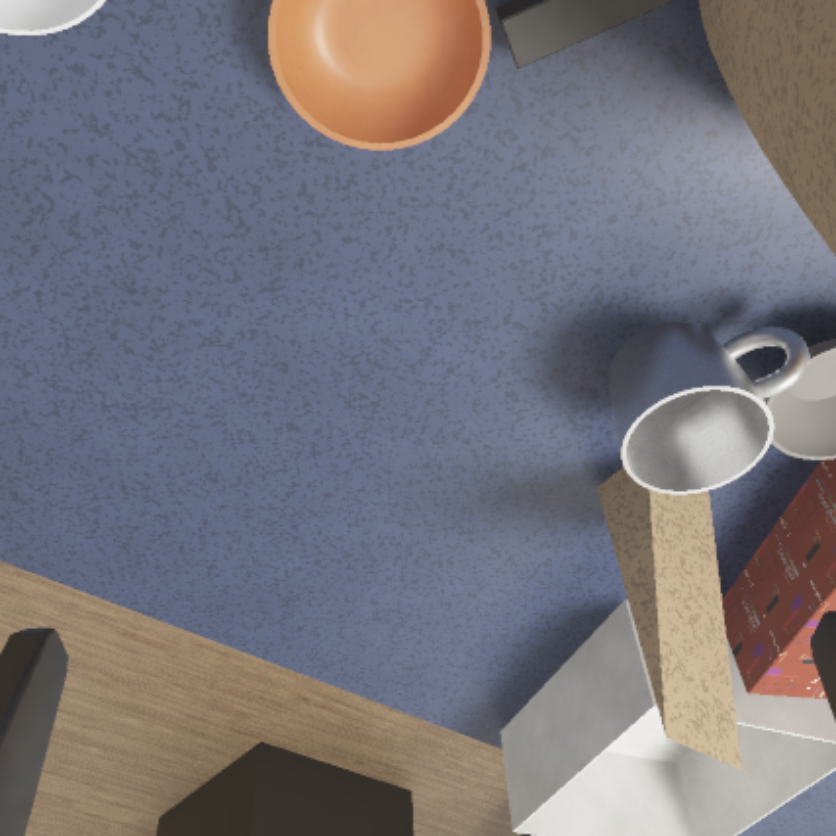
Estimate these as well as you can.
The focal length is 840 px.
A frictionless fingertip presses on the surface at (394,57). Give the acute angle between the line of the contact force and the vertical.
about 0°
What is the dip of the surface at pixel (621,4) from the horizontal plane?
about 0°
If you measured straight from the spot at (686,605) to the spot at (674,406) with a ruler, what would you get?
about 11 cm
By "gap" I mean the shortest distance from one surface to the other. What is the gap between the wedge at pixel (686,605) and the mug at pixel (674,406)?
about 3 cm
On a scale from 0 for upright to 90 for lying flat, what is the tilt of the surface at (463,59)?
about 36°
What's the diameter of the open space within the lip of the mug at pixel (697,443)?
about 7 cm
